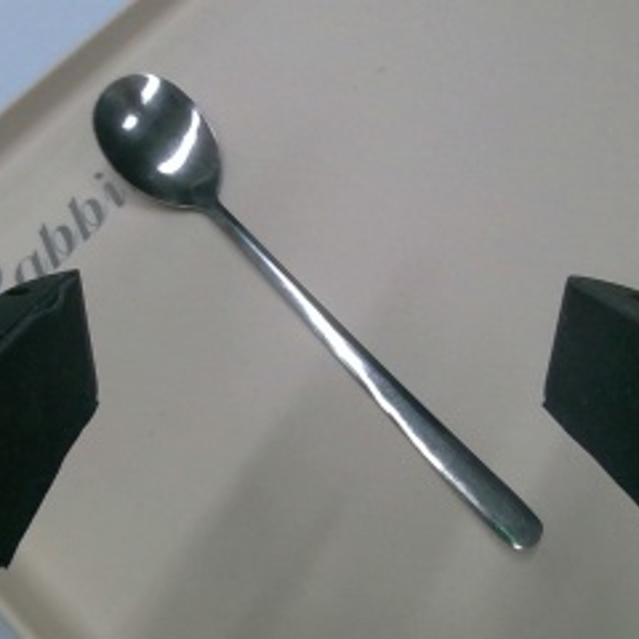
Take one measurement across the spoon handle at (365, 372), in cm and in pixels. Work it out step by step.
Physical span ≈ 13.3 cm
Edges: (206, 212), (535, 542)
Span in the image = √((535 - 206)² + (542 - 212)²) = 466 px
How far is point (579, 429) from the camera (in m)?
0.09
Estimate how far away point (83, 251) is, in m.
0.19
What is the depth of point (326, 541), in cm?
14.4
